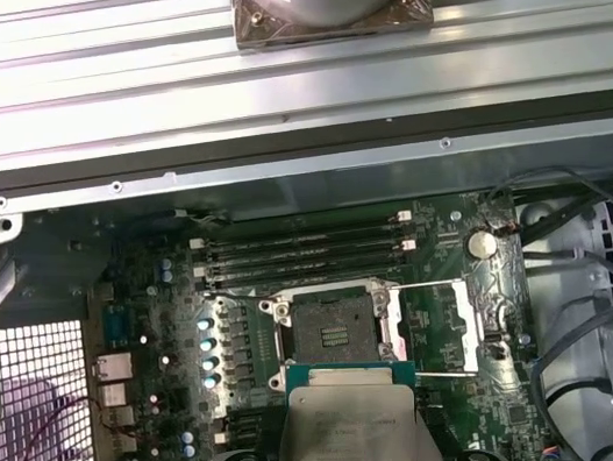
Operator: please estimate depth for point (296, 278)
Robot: That's 33.4 centimeters.
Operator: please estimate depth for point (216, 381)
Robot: That's 32.4 centimeters.
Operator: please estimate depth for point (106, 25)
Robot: That's 39.1 centimeters.
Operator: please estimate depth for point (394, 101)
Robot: That's 36.7 centimeters.
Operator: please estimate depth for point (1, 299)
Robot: That's 21.1 centimeters.
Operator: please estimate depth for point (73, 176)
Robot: That's 19.8 centimeters.
